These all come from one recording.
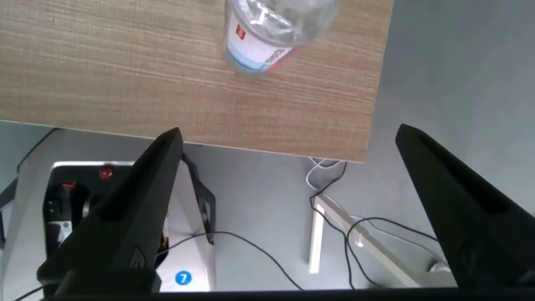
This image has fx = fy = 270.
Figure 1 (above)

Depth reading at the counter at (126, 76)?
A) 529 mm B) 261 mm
B)
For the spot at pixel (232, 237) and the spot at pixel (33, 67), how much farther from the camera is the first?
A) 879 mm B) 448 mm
A)
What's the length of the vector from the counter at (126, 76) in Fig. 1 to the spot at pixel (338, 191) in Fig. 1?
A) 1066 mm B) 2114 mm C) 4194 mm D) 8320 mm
A)
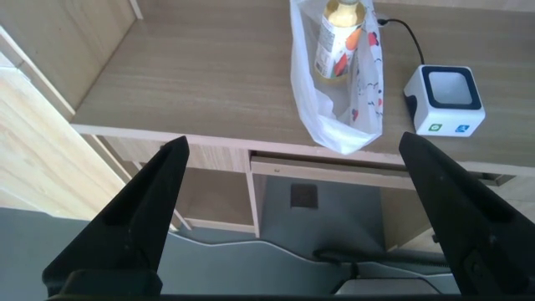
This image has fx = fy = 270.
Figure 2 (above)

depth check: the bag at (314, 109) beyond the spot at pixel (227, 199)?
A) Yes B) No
B)
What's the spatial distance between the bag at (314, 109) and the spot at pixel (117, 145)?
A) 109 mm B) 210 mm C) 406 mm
C)
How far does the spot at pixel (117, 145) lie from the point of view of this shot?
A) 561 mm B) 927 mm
A)
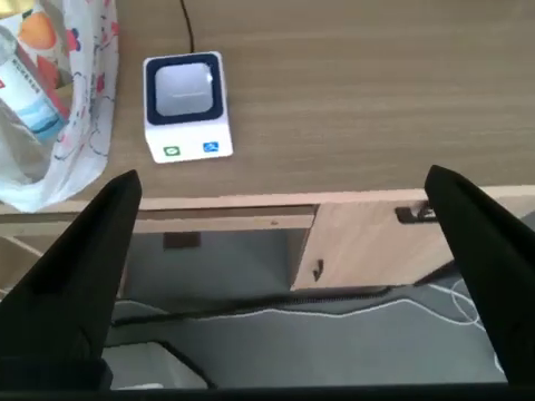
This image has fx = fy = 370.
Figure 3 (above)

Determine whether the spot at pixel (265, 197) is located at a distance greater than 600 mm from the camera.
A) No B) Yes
A)
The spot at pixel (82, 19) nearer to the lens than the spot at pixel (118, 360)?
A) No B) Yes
B)
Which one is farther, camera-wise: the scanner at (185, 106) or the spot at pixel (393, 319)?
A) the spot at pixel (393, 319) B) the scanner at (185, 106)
A)
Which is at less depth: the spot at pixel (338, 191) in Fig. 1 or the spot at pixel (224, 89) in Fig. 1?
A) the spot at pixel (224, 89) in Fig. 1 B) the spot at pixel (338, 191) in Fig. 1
A)
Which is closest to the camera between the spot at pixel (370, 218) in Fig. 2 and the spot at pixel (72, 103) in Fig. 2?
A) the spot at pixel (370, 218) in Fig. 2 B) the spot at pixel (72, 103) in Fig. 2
B)
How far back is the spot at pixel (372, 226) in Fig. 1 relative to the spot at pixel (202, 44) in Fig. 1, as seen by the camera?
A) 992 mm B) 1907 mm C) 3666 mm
A)
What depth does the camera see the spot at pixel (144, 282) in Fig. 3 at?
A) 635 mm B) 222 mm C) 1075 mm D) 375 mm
C)
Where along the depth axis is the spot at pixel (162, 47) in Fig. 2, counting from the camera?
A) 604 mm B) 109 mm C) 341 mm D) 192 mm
A)
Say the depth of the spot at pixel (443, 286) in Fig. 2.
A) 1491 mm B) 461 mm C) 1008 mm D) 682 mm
C)
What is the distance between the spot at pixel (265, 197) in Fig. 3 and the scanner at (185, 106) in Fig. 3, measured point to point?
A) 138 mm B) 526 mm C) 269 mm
A)
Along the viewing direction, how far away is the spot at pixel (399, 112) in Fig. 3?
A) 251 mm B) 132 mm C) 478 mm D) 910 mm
C)
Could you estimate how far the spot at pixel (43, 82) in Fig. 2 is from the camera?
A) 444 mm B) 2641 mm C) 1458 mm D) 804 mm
A)
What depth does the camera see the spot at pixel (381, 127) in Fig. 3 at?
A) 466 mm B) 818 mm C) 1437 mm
A)
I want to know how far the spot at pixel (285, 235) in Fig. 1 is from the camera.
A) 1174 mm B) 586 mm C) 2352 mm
A)
